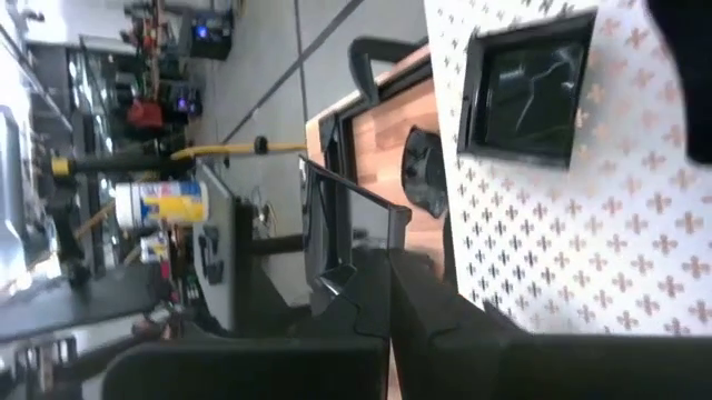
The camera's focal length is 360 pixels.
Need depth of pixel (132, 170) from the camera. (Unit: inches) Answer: 42.4 in
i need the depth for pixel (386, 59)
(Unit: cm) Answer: 50.1 cm
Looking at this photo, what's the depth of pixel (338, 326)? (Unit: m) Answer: 0.061 m
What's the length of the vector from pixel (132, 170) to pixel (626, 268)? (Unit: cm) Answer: 121.5 cm
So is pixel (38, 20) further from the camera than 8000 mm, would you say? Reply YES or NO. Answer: NO
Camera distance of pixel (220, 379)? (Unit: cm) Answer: 3.5 cm
